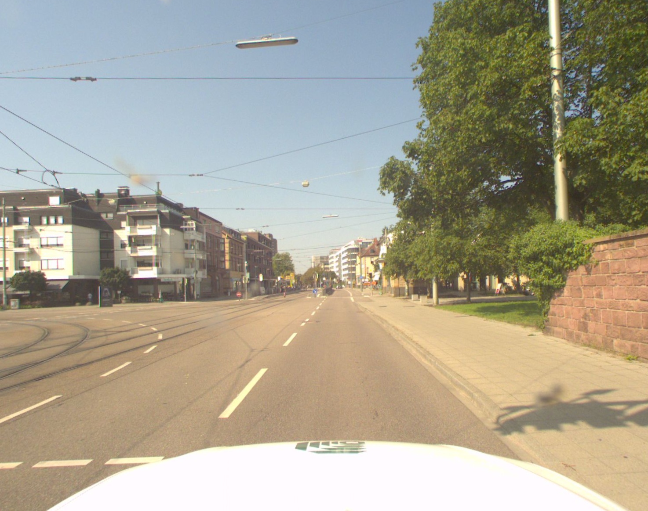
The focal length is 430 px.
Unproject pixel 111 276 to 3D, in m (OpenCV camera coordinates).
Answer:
(-26.54, 2.72, 53.18)

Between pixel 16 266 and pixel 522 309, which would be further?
pixel 16 266

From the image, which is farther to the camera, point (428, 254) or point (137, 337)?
point (428, 254)

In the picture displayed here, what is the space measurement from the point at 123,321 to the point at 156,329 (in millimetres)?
6852

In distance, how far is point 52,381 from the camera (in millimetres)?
7664

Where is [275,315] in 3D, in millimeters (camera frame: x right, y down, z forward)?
(-2680, 3301, 23403)

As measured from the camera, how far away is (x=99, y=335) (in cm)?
1590

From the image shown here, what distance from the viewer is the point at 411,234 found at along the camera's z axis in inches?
1507

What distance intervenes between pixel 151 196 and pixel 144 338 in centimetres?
5312

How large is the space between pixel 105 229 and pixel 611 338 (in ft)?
207

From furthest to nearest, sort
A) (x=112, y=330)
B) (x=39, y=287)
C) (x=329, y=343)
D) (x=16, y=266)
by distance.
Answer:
(x=16, y=266) > (x=39, y=287) > (x=112, y=330) > (x=329, y=343)

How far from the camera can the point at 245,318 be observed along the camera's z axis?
22.4m

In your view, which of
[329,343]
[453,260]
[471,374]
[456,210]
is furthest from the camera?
[453,260]

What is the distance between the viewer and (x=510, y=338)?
937 cm

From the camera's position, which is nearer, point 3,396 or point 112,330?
point 3,396

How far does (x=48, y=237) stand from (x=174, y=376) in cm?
5578

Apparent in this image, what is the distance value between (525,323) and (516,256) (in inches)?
118

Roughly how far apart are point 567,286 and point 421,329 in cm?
448

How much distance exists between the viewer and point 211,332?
1497cm

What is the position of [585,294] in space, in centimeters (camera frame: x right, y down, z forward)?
(504, 75, 817)

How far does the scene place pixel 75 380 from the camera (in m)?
7.65

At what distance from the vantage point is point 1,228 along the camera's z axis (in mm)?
53030

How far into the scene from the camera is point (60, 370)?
869 centimetres
